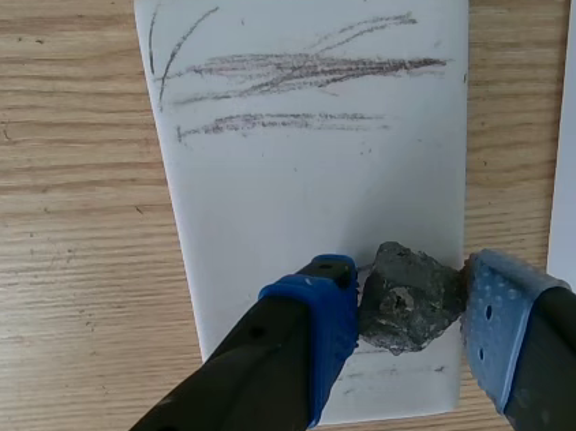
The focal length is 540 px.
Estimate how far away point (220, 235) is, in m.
0.112
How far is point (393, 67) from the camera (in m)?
0.101
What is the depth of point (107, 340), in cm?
13.5
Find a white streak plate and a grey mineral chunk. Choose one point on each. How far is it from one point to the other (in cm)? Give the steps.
White streak plate: pixel (290, 169), depth ≈ 10.8 cm
Grey mineral chunk: pixel (404, 302), depth ≈ 12.6 cm
Offset across the image ≈ 3.7 cm
Depth offset = 12.6 - 10.8 = 1.8 cm
Straight-line distance = √(offset across the image² + depth offset²) = √(3.7² + 1.8²) = 4.1 cm
